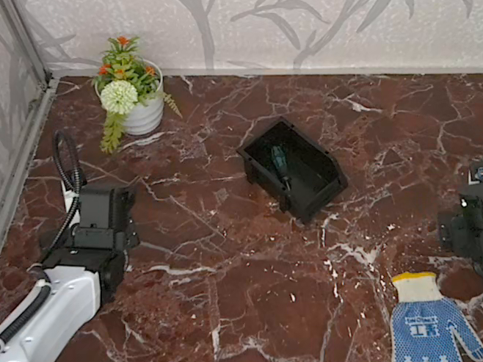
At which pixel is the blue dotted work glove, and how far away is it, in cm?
(429, 332), 86.1 cm
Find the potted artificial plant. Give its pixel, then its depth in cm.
(128, 87), 99.0 cm
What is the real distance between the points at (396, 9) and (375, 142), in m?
0.291
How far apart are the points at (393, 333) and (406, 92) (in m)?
0.541
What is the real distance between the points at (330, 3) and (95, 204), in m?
0.671
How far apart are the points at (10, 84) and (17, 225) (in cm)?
32.7
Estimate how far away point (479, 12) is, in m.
1.165
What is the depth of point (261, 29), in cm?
118.7
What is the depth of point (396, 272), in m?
0.938
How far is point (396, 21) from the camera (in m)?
1.182
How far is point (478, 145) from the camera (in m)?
1.113
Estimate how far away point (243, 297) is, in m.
0.906
